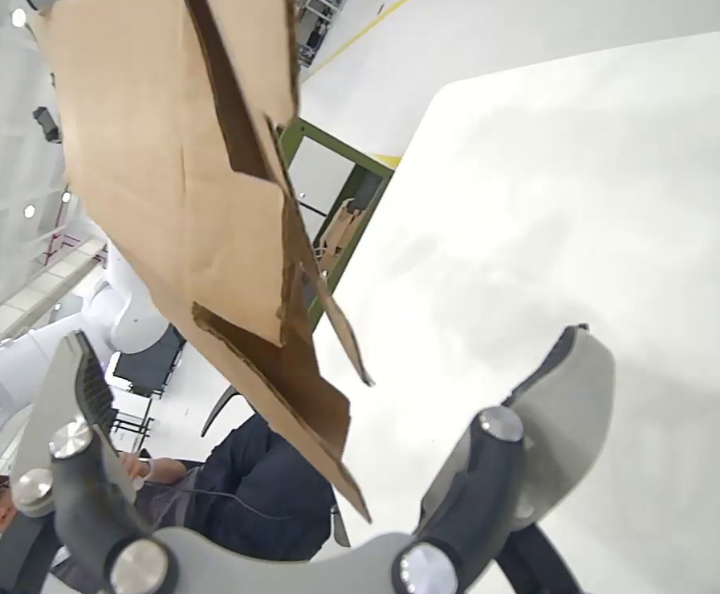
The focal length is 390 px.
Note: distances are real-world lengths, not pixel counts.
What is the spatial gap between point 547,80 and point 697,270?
0.296 metres

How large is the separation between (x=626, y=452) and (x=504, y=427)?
25.0 cm

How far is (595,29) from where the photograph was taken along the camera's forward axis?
121.0cm

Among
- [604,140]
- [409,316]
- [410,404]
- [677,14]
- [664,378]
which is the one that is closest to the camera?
[664,378]

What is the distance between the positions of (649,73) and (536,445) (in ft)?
1.353

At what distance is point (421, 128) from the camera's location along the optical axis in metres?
0.664

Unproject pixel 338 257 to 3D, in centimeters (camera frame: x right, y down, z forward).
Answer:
(-7.5, -12.4, 117.6)

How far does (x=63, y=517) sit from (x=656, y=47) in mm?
498

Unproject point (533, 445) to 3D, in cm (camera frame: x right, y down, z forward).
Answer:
(3.5, 3.0, 7.9)

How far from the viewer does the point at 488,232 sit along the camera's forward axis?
0.446 meters

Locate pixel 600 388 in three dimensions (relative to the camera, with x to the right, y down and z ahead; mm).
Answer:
(50, 19, 84)

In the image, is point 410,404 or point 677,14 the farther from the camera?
point 677,14

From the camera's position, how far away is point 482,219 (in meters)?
0.461

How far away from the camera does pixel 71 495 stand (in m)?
0.059

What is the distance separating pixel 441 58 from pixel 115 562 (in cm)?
236.3

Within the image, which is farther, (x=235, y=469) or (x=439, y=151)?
(x=235, y=469)

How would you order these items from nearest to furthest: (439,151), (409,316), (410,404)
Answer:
(410,404) → (409,316) → (439,151)

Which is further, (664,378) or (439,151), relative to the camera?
(439,151)

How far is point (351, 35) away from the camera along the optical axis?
3755 millimetres

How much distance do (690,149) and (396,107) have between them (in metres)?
2.198

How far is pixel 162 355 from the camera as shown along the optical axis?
465.3 cm

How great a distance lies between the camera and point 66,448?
0.065m

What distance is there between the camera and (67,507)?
5.7 cm
